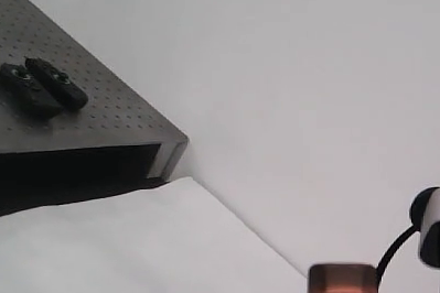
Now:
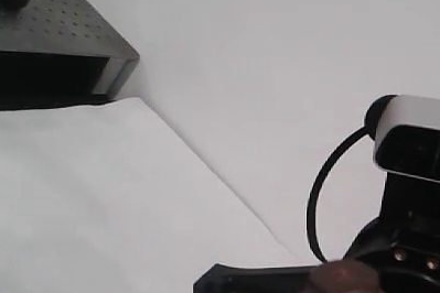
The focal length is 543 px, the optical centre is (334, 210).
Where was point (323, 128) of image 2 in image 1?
[365, 188]
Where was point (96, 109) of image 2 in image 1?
[151, 192]
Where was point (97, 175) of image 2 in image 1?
[156, 255]
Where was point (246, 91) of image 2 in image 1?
[288, 161]
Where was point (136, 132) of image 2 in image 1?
[189, 210]
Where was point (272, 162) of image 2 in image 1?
[319, 226]
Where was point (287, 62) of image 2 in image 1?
[325, 129]
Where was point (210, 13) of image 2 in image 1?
[250, 93]
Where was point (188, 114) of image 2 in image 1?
[235, 187]
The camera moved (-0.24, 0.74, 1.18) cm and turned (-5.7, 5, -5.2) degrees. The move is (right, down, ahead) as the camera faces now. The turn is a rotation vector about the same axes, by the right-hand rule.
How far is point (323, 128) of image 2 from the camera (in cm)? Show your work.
Same point in image 1: (365, 188)
Lens distortion: small
Without the rotation = (365, 188) rotated by (5.7, -5, 5.2) degrees = (322, 134)
Disparity in y = 134 - 128 = 6 px, too small to triangulate
Depth by eye ≈ 76.8 cm
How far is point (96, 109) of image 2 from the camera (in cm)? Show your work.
Same point in image 1: (151, 192)
Lens distortion: small
Without the rotation = (151, 192) rotated by (5.7, -5, 5.2) degrees = (99, 116)
Disparity in y = 116 - 109 = 7 px, too small to triangulate
Depth by eye ≈ 75.1 cm
